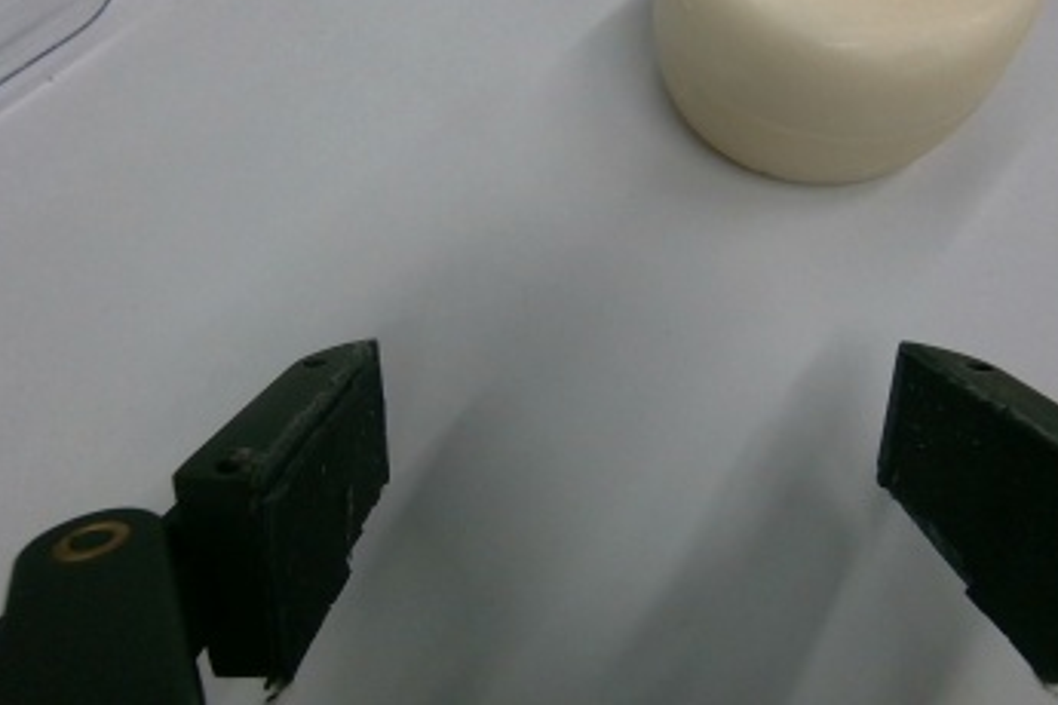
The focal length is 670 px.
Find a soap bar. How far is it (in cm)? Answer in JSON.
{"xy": [851, 62], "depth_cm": 10.5}
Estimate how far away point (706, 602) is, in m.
0.11
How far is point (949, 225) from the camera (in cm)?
13.7
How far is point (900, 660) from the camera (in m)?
0.11
